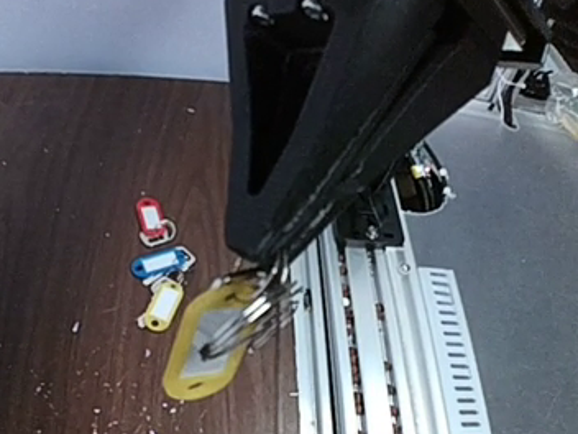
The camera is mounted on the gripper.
1. Pixel (x=117, y=27) is how far from the camera? Report lengths in centimeters.
66.8
2. Pixel (x=77, y=193) is how far from pixel (x=306, y=196)? Report lengths in centimeters.
44.4
3. How far away from the viewer does pixel (x=378, y=413) sit? Report lengths in centimeters.
41.5
4. Say the depth of pixel (x=306, y=196). Report lengths in centimeters.
12.8
5. Depth of pixel (x=163, y=176) from the viewer? Report lengths in centimeters.
55.1
